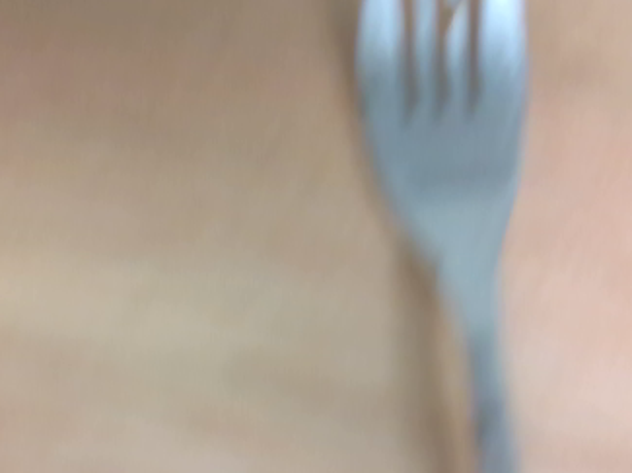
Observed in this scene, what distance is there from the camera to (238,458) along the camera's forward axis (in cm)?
19.6

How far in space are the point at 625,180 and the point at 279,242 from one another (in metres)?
0.059

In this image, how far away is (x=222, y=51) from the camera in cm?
20.6

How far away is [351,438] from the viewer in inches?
7.79

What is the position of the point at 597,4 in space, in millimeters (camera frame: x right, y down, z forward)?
(48, -39, 211)

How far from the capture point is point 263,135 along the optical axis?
0.204m

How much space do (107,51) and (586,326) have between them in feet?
0.308

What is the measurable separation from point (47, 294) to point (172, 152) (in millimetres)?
33

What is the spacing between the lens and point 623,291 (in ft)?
0.673

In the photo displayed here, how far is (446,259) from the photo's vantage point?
20.3cm

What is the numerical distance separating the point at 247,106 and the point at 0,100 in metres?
0.043

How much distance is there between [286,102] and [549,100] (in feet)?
0.146

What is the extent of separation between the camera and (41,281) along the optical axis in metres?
0.199

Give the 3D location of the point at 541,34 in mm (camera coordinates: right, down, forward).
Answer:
(38, -34, 209)

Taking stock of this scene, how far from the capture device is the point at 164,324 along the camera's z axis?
7.85 inches

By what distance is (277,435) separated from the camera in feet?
0.647

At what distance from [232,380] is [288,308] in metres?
0.016

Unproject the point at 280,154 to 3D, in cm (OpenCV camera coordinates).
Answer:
(-0.6, -1.4, 20.4)
